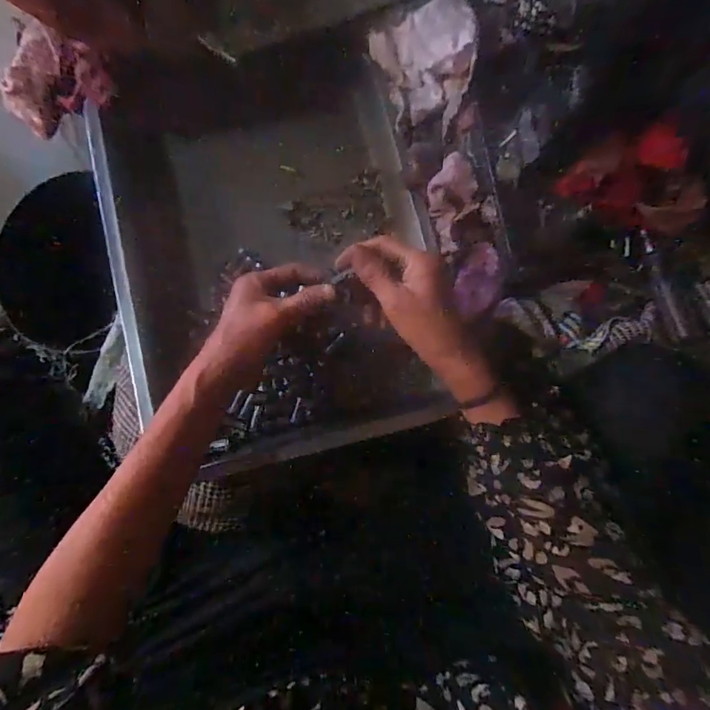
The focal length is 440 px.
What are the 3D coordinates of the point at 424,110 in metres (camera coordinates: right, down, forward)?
(0.064, -0.226, 0.400)

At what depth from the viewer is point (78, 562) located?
0.875 ft

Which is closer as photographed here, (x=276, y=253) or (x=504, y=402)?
(x=504, y=402)

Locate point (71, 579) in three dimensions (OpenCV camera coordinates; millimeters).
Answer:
(-170, 135, 264)

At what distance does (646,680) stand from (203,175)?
52.6 cm

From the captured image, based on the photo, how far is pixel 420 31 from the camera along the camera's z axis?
1.251 ft

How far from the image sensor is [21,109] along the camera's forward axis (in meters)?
0.405

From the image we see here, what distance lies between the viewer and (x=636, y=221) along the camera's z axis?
39.0 centimetres

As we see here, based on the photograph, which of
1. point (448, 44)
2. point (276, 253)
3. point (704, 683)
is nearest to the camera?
point (704, 683)

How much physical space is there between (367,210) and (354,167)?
0.047 m

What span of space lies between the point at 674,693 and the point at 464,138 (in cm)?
42.4

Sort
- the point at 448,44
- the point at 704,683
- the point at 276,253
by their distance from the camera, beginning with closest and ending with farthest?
the point at 704,683 < the point at 448,44 < the point at 276,253

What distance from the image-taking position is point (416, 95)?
40.7 cm

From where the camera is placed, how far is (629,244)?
392 millimetres

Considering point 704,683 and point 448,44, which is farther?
point 448,44

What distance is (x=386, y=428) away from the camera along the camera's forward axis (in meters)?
0.394

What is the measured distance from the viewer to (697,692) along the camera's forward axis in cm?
25.4

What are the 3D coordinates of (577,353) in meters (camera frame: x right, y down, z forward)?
(0.191, -0.002, 0.375)

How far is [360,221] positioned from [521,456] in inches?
10.58

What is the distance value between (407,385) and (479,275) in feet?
0.391

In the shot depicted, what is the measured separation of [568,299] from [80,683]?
44.6cm

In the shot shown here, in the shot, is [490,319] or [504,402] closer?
[504,402]

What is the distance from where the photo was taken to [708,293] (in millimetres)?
378
